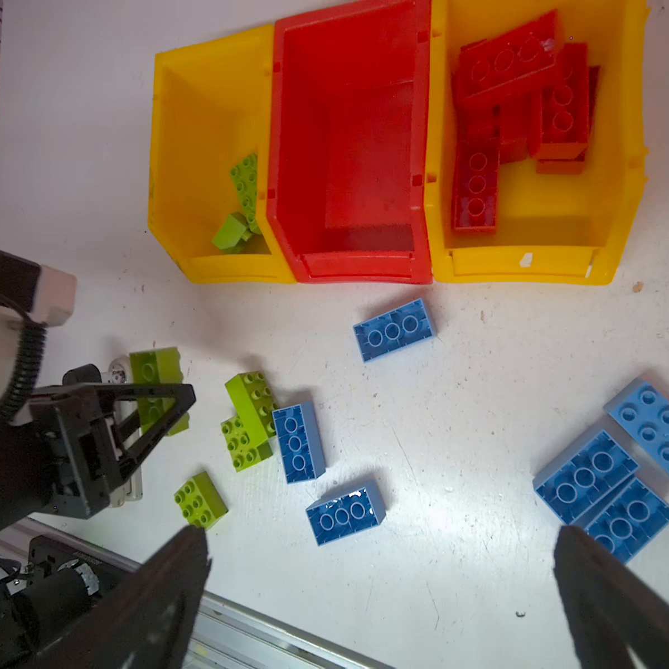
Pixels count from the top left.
In the picture, would the green brick at pixel (x=202, y=505) be moved right or left to get to the blue brick at pixel (x=659, y=428)? Right.
Look at the blue brick at pixel (x=659, y=428). Is the green brick at pixel (x=202, y=505) farther from the camera than that, or closer? Farther.
With the blue brick at pixel (x=659, y=428) as the fixed target, is the yellow container at pixel (x=566, y=217) moved down or up in the image? Down.
